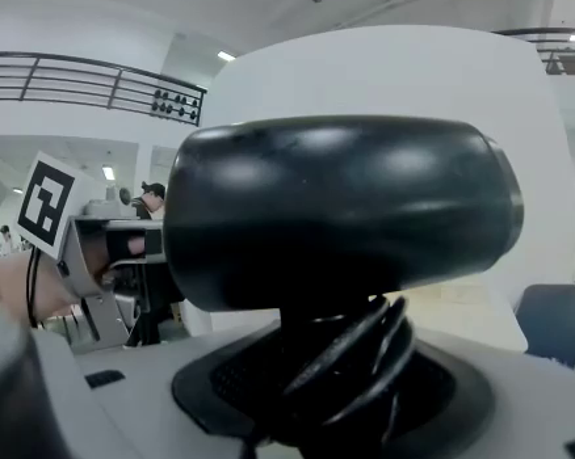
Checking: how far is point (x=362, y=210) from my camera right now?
approx. 0.060 m
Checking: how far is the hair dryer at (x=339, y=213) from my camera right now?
approx. 0.061 m
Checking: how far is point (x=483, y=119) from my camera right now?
approx. 0.537 m
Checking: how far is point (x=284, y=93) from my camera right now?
approx. 1.520 m
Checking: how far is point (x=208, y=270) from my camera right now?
approx. 0.073 m
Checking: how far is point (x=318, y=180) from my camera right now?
approx. 0.063 m
